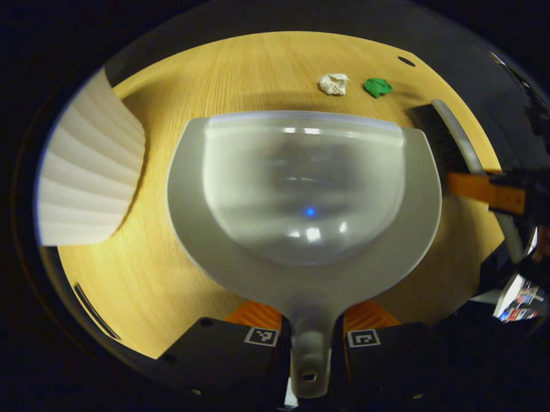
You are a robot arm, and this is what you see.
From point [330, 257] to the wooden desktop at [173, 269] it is 15.1 centimetres.
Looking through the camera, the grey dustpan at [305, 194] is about 15.1 centimetres away.
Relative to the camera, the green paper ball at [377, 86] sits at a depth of 17.0 centimetres.
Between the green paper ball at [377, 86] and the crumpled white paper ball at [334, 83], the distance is 6.5 centimetres.
